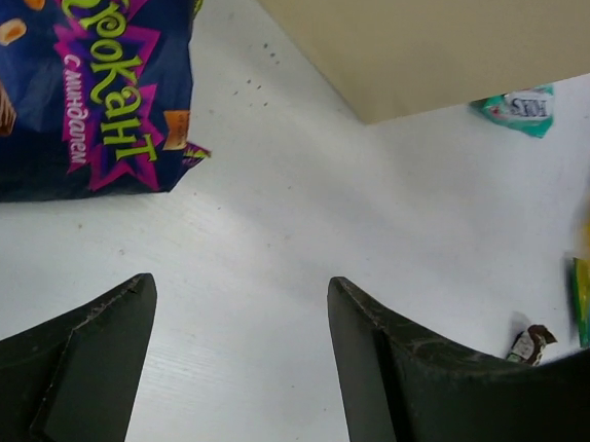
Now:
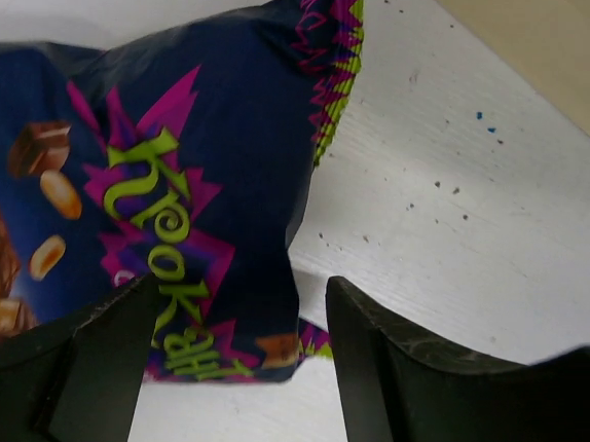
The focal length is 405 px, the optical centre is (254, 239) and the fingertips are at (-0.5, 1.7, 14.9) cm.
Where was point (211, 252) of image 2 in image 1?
[141, 37]
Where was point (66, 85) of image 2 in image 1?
out of view
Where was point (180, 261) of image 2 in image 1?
[118, 48]
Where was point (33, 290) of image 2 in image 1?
out of view
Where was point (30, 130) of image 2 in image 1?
out of view
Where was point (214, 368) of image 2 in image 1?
[131, 143]
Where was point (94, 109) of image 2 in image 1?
out of view
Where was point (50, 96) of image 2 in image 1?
out of view
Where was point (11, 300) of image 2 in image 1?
out of view
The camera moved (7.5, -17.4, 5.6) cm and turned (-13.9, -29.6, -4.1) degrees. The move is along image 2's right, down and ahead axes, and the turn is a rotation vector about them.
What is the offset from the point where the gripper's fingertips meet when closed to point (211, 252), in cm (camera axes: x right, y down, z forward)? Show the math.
Same point in image 1: (141, 37)
Lens distortion: small
With the camera's turn undone = (141, 37) rotated by (13.9, 29.6, 4.1) degrees = (377, -108)
Parallax in y = -108 - 252 = -360 px
Pixels from centre = -108 - 239 = -347 px
Depth = (focal length * move down - pixels from centre * move ahead) / parallax = (405 * (-17.4) - (-347) * 5.6) / (-360) = (-7047 - (-1943.2)) / (-360) = -5103.8 / (-360) = 14.2 cm
Right of the camera = (x - centre x) * depth / focal length = (211 - 254) * 14.2 / 405 = -1.5 cm
Down from the camera = (y - centre y) * depth / focal length = (252 - 239) * 14.2 / 405 = 0.5 cm
Offset = (right, down, depth) - fingertips = (-1.5, 0.5, 14.2) - (-0.5, 1.7, 14.9) = (-1.0, -1.2, -0.7) cm
Between the fingers? maybe
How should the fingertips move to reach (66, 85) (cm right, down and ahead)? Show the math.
Same point in image 1: out of view, so can't triangulate
Depth by eye: about 14.5 cm
Right of the camera = (x - centre x) * depth / focal length = (66 - 254) * 14.5 / 405 = -6.7 cm
Down from the camera = (y - centre y) * depth / focal length = (85 - 239) * 14.5 / 405 = -5.5 cm
Offset = (right, down, depth) - fingertips = (-6.7, -5.5, 14.5) - (-0.5, 1.7, 14.9) = (-6.2, -7.2, -0.4) cm
Between the fingers? no
